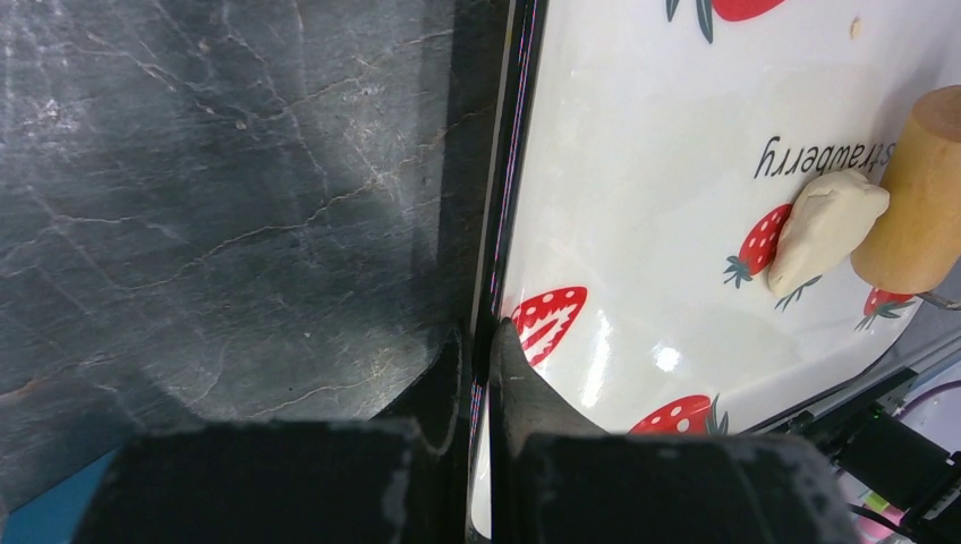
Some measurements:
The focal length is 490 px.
Measured from the camera, the wooden rolling pin at (909, 249) is 21.5 centimeters away.
The length of the dough at (839, 204) is about 6.1 centimeters.
